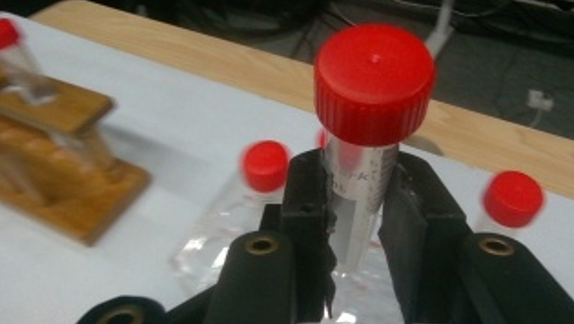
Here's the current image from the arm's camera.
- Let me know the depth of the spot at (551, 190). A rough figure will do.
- Roughly 320mm from the viewpoint.
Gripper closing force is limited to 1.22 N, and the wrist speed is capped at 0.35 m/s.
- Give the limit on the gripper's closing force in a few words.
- 1.22 N
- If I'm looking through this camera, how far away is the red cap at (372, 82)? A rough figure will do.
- The red cap at (372, 82) sits about 55mm away.
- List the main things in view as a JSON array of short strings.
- ["clear tube with red lid", "black gripper jaws", "wooden rack", "clear containers with red lids", "white table surface"]
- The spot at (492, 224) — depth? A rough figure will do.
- 152mm from the camera.
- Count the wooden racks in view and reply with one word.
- One
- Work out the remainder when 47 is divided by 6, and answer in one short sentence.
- The remainder is 5.
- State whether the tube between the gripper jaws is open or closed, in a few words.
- Closed with its lid on
